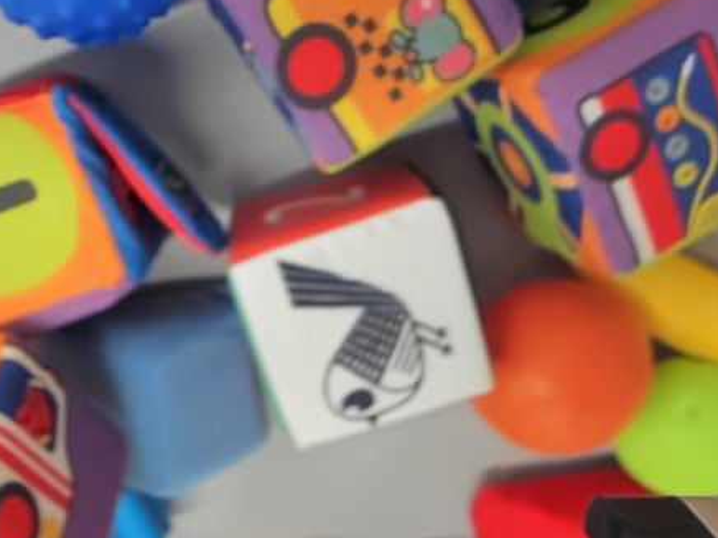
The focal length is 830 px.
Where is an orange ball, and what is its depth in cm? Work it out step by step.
Position in the image: (570, 347)
Edges: (555, 453), (576, 281)
Apparent span = sqrt((576 - 555)^2 + (453 - 281)^2) = 173 px
Real span: about 6.7 cm
Depth = focal length * real span / apparent span = 830 * 6.7 / 173 = 32.1 cm
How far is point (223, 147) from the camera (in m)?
0.35
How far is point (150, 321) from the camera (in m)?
0.33
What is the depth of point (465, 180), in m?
0.35
